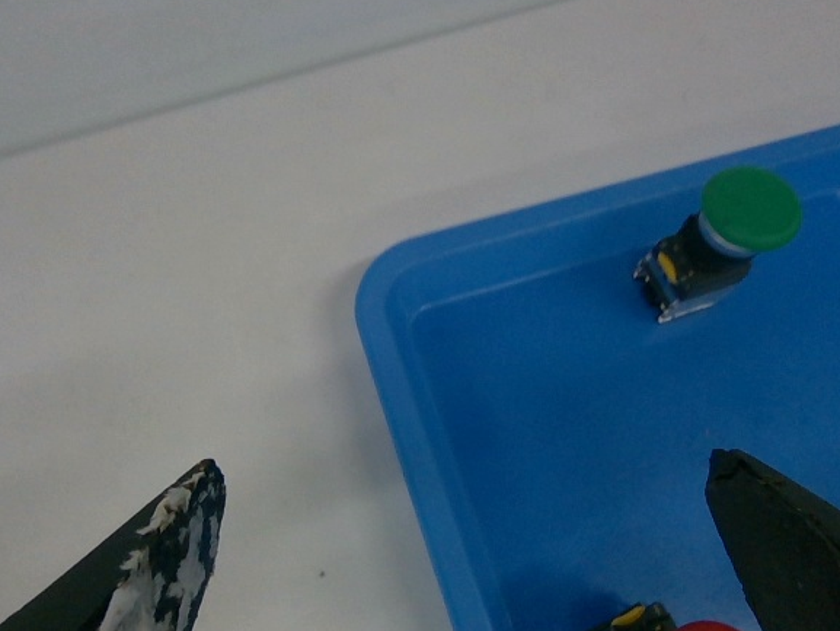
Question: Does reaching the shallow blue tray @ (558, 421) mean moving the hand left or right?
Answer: right

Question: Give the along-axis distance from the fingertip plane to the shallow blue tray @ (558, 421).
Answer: approximately 138 mm

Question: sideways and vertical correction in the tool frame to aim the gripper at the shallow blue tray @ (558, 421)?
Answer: right by 54 mm; down by 95 mm

